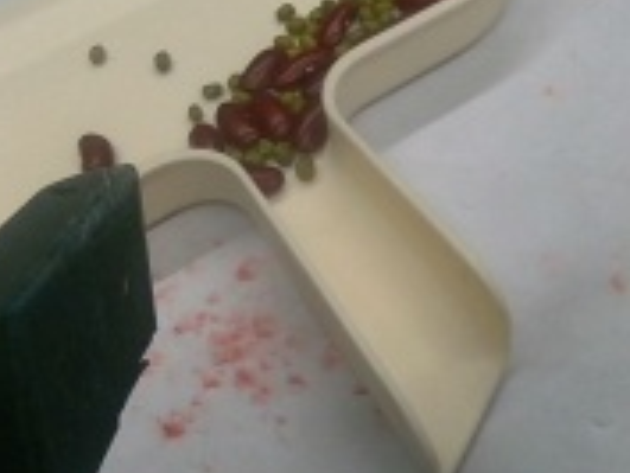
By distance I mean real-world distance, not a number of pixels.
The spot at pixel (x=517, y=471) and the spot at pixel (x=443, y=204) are 6.1 centimetres apart.
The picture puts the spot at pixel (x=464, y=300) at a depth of 15.7 centimetres.
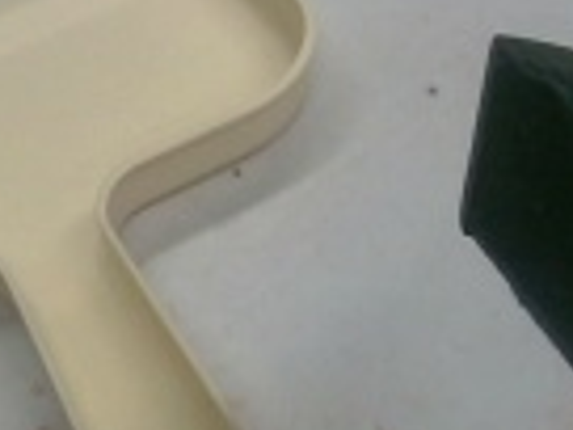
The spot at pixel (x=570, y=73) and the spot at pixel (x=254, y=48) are 15.6 centimetres apart.
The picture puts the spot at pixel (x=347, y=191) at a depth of 22.2 centimetres.
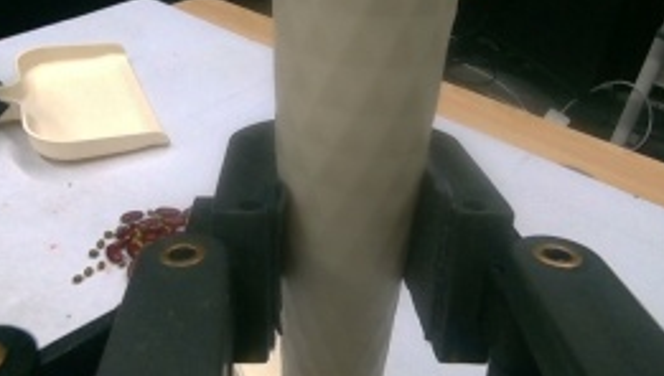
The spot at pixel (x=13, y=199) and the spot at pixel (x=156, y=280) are 36.3 centimetres apart.
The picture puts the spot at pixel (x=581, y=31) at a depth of 169.3 centimetres.
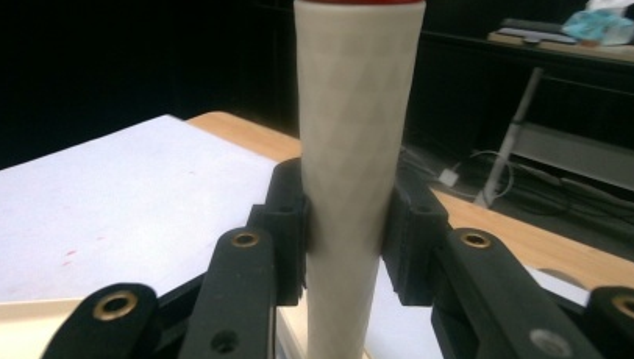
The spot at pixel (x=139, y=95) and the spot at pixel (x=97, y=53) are 16.9 centimetres apart.
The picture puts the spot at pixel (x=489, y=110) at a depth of 148.5 centimetres.
